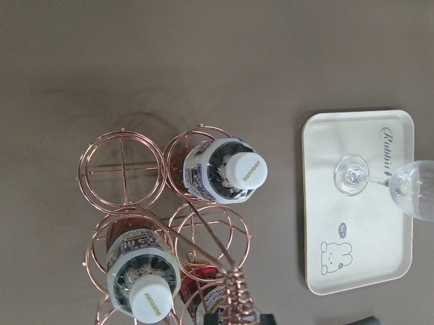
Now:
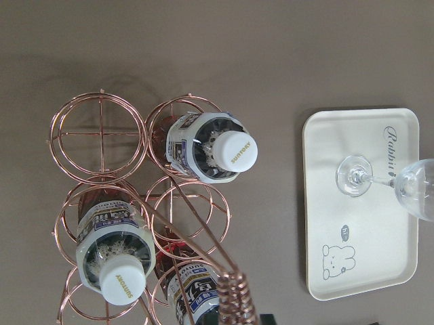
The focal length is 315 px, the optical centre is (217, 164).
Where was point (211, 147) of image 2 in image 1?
moved
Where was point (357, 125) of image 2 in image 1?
[354, 126]
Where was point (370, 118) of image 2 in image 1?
[367, 119]
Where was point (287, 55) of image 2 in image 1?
[287, 59]
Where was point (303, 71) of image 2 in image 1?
[302, 74]
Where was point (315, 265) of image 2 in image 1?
[314, 262]
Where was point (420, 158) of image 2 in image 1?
[415, 158]
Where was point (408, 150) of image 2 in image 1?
[403, 150]
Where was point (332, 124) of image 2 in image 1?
[330, 126]
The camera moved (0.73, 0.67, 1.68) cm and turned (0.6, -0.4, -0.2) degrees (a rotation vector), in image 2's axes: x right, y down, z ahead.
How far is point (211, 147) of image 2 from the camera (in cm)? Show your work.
Match in image 1: it moved, so can't triangulate
Depth by eye: about 25.2 cm
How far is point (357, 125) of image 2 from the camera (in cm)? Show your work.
Match in image 1: (354, 126)
Lens distortion: small
Without the rotation = (354, 126) rotated by (-0.6, 0.4, 0.2) degrees = (357, 130)
Disparity in y = 130 - 125 = 5 px, too small to triangulate
Depth by eye: about 51.5 cm
